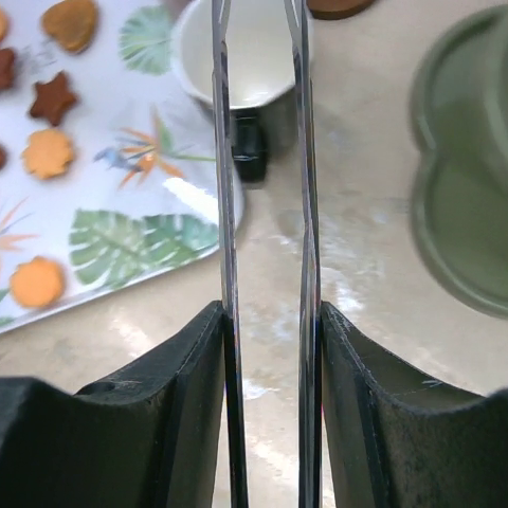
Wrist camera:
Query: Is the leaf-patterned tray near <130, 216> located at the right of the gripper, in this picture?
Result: nope
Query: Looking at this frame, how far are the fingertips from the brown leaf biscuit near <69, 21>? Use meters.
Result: 0.363 meters
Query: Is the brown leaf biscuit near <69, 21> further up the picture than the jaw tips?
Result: yep
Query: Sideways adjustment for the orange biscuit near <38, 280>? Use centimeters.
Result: left 19.2 centimeters
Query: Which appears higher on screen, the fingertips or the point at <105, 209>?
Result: the point at <105, 209>
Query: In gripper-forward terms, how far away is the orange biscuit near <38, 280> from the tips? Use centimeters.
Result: 12.0 centimeters
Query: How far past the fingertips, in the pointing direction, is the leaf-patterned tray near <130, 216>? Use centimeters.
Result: 17.0 centimeters
